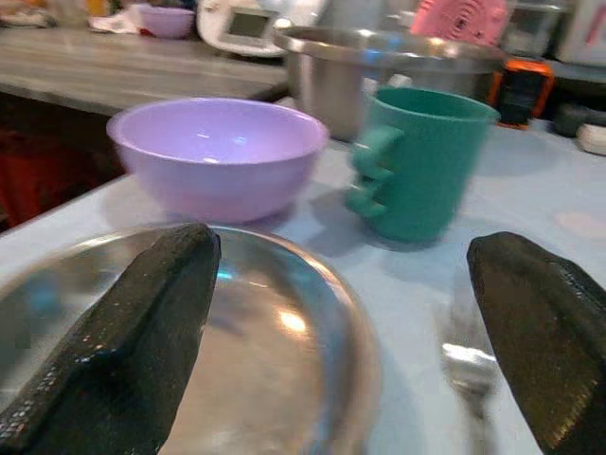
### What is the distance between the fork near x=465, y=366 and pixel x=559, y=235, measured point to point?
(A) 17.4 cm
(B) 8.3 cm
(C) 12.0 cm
A

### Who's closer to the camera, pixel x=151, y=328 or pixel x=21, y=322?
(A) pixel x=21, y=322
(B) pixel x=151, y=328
B

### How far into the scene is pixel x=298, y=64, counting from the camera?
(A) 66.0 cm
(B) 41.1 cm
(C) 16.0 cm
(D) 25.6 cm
B

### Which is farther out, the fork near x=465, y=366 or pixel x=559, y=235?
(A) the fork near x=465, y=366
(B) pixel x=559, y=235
B

